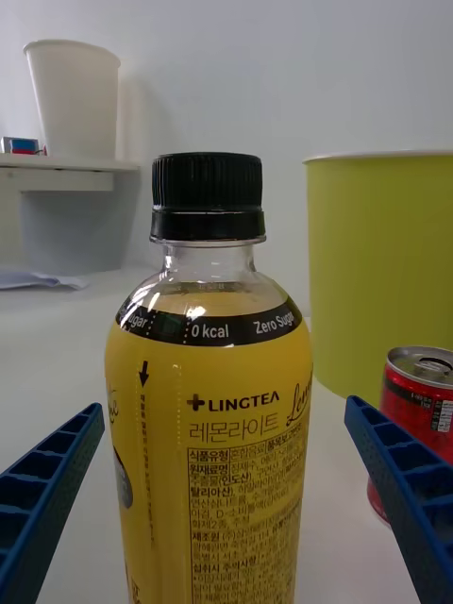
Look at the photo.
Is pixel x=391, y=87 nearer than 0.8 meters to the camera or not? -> Yes
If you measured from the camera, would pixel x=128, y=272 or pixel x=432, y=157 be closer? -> Pixel x=432, y=157
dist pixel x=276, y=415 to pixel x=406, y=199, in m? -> 0.254 meters
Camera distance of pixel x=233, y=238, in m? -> 0.093 meters
